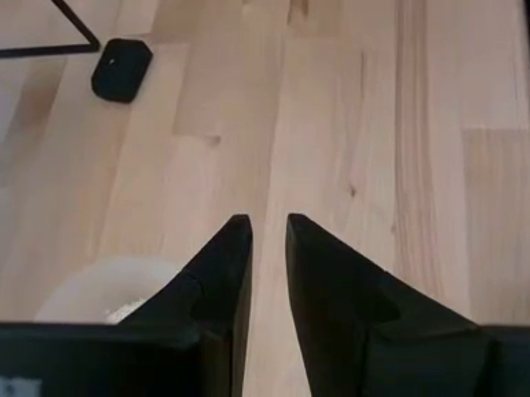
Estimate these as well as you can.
I need to center on the thin black frame rod. Shift left or right?
Answer:
Left.
Please estimate how far the thin black frame rod lies ahead of the gripper tips along its pointing axis. A rough figure will do.
Answer:
Approximately 40 cm.
my fingertips and the small black block seen at (124, 64): how far apart? A rough figure will do.
Answer:
Approximately 35 cm.
